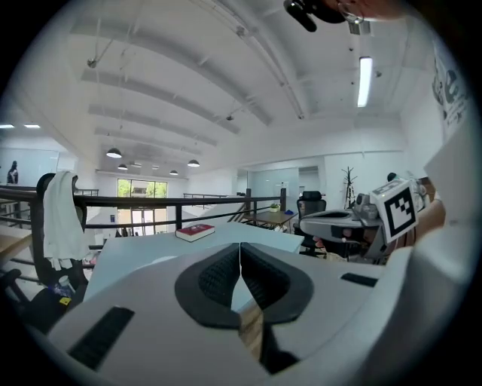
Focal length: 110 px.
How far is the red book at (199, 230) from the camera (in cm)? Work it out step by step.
Physical span ≈ 29.3 cm
Opposite edges: (177, 237), (214, 227)
Apparent span = √((214 - 177)² + (237 - 227)²) = 38 px
Depth = focal length × physical span / apparent span = 110 × 29.3 / 38 = 84.8 cm
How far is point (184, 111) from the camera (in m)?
3.142
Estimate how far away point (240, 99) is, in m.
2.595
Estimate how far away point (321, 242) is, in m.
0.178
